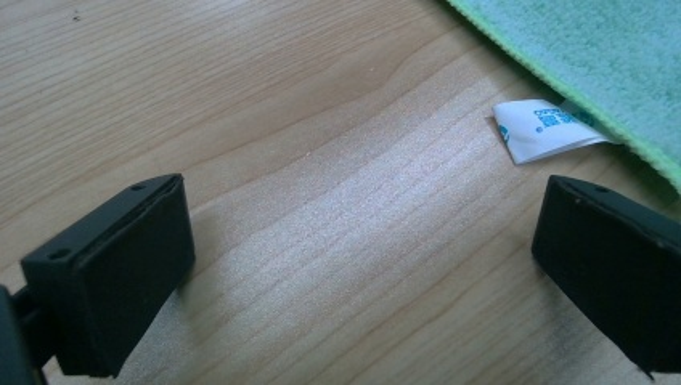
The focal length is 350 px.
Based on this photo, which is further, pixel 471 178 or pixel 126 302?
pixel 471 178

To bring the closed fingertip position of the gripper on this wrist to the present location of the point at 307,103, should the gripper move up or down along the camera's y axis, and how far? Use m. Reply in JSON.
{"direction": "up", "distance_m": 0.037}

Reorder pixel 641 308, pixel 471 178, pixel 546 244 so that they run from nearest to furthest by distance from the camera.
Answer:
pixel 641 308 < pixel 546 244 < pixel 471 178

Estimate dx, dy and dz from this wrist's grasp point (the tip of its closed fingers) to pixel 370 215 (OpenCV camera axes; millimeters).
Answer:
(-1, -1, -13)

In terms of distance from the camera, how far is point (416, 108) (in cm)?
11.5

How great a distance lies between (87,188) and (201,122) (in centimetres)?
3.8

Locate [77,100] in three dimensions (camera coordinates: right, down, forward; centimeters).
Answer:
(-8.8, -3.1, 11.5)

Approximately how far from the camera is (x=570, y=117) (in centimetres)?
10.8

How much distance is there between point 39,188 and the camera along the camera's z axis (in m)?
0.103

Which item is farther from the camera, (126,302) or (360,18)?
(360,18)

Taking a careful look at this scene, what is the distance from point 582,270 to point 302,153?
0.077m

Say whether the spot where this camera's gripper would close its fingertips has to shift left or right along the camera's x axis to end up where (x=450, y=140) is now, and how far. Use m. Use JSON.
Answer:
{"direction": "right", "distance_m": 0.025}

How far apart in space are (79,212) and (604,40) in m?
0.182

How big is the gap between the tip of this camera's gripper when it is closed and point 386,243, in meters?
0.018

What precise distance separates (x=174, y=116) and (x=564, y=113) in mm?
125

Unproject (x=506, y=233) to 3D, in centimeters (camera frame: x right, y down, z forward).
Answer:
(4.7, 1.2, 9.9)

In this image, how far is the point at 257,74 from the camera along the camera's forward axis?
0.120 meters

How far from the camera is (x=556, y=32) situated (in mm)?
125

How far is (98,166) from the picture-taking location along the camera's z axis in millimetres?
106

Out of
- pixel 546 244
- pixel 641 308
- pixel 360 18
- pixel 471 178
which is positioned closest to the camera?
pixel 641 308

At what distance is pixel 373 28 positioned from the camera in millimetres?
129

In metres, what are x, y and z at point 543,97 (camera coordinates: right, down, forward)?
(0.069, -0.033, 0.118)

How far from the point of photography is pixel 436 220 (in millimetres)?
100

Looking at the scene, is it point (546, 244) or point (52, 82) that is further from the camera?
point (52, 82)

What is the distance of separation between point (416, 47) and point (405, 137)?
3.8 cm

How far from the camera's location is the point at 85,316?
0.180ft
